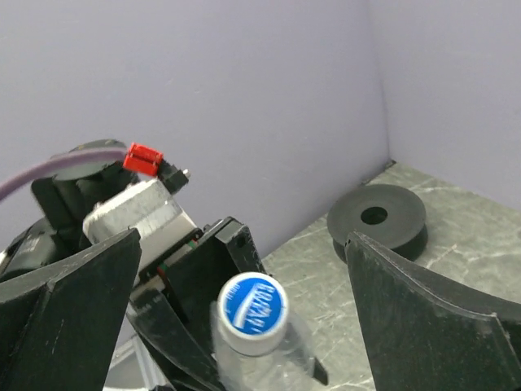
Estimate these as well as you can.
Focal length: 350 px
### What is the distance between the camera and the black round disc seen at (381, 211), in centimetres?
About 75.2 centimetres.

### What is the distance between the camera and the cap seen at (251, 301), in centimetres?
About 15.6 centimetres.

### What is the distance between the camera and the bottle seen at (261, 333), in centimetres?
About 15.3 centimetres.

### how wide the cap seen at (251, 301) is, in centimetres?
About 3.1 centimetres.

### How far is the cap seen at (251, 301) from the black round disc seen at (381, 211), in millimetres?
About 655 millimetres.

